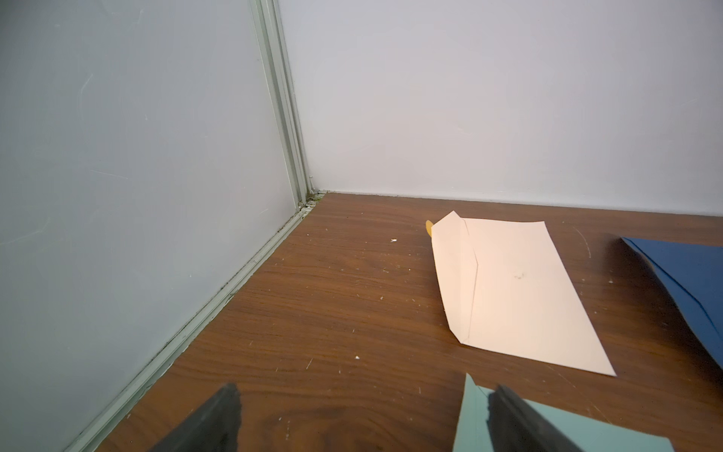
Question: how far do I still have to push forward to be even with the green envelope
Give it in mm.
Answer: 33

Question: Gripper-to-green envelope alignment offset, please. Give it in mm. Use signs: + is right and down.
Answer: (+155, +92)

